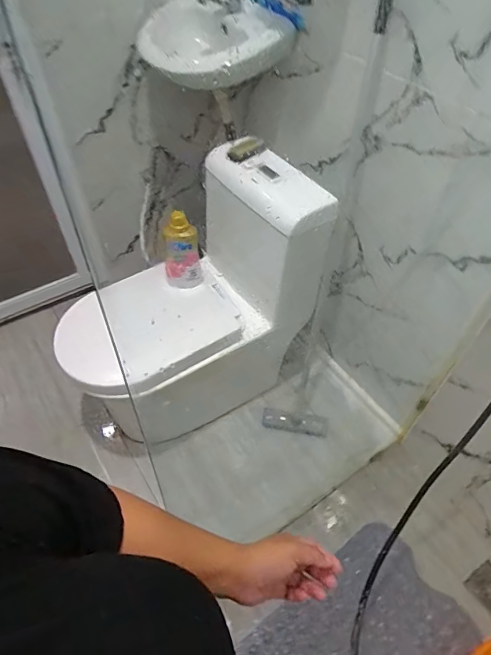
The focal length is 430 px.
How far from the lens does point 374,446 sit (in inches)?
55.58

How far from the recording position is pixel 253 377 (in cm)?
151.1

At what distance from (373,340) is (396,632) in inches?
31.79

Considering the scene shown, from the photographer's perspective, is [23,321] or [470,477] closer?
[470,477]

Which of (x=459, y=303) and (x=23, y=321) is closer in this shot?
(x=459, y=303)

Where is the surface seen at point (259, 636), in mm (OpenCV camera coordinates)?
(35, 791, 1101)

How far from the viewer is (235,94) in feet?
4.322

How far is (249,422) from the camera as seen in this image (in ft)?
4.812

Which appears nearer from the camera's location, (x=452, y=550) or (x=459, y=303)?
(x=459, y=303)

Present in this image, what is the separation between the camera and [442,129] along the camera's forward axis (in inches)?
35.12

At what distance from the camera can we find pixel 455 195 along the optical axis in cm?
94.0

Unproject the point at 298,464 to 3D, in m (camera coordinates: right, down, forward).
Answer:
(0.174, 0.447, 1.406)

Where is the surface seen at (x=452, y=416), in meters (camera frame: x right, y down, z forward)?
(0.561, 0.240, 1.164)

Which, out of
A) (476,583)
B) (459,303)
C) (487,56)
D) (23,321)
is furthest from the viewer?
(23,321)

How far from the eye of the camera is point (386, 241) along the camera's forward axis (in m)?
1.147

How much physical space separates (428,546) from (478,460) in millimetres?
356

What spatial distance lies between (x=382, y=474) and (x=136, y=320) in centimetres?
90.1

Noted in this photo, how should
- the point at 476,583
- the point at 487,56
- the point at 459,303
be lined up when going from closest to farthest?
1. the point at 487,56
2. the point at 459,303
3. the point at 476,583

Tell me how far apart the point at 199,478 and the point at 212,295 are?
60.4 cm

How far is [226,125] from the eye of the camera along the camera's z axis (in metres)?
1.488

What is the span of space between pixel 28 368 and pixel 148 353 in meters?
0.901

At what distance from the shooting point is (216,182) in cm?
124.1

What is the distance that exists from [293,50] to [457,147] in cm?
52.7
